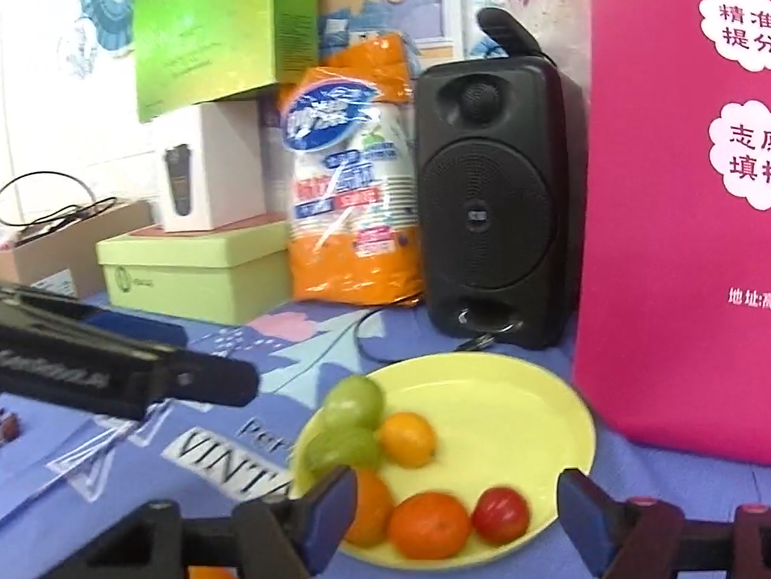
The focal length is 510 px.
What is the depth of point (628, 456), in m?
0.29
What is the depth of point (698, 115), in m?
0.27
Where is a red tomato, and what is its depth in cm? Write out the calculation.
Position in the image: (501, 517)
Opposite edges: (487, 540), (516, 491)
Span in pixels = sqrt((516 - 487)**2 + (540 - 491)**2) = 57 px
Physical span ~ 2.9 cm
Depth = focal length * physical span / span in pixels = 510 * 2.9 / 57 = 25.9 cm
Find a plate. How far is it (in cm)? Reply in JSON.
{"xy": [508, 420], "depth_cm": 34.1}
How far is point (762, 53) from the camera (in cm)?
25.1
